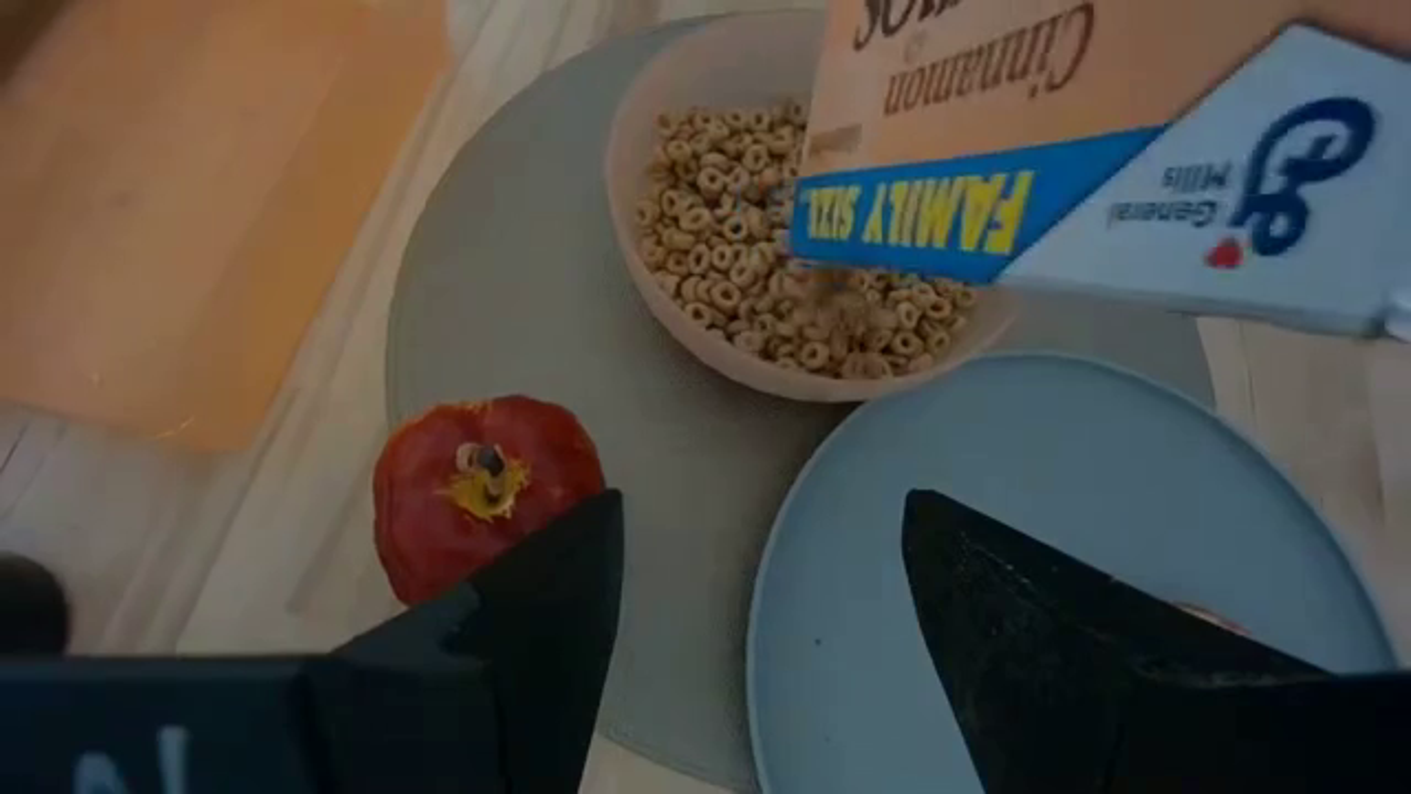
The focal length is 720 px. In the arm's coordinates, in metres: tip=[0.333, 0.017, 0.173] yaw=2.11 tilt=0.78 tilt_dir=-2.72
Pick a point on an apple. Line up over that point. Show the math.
Apple: pixel (488, 486)
Where the gripper would land: (686, 648)
Offset right in the image ~ -0.062 m
Offset up in the image ~ 0.034 m
Image right, in the arm's axes = (cos(yaw), sin(yaw)) = (cos(2.11), sin(2.11)) = (-0.513, 0.858)
Image up, in the arm's axes = (-sin(yaw), cos(yaw)) = (-0.858, -0.513)
Move = offset right * image right + offset up * image up = -0.062 * (-0.513, 0.858) + 0.034 * (-0.858, -0.513) = (0.003, -0.071) m
New position = tip + move = (0.333, 0.017) + (0.003, -0.071) = (0.336, -0.054) m
Length of the move = sqrt(0.003**2 + (-0.071)**2) = 0.071 m
Already lined up (within 0.02 m)? 0.071 >= 0.02, so no
